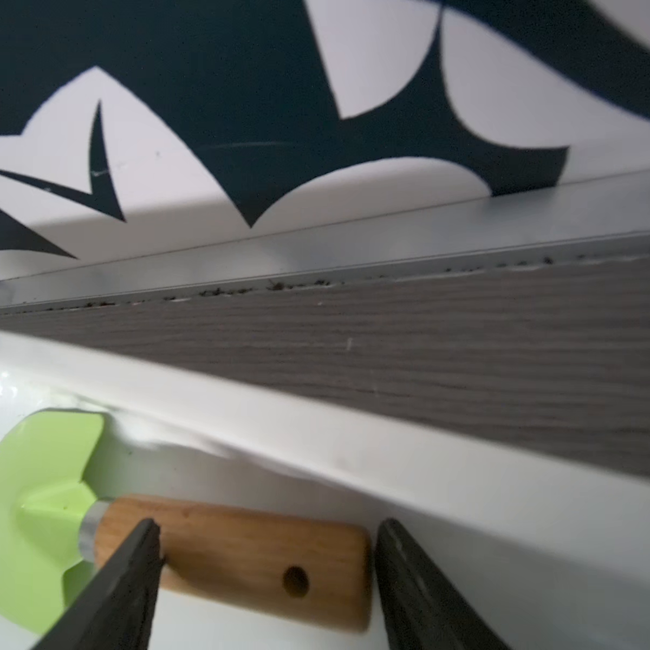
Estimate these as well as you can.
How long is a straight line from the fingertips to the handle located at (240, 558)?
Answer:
1.6 cm
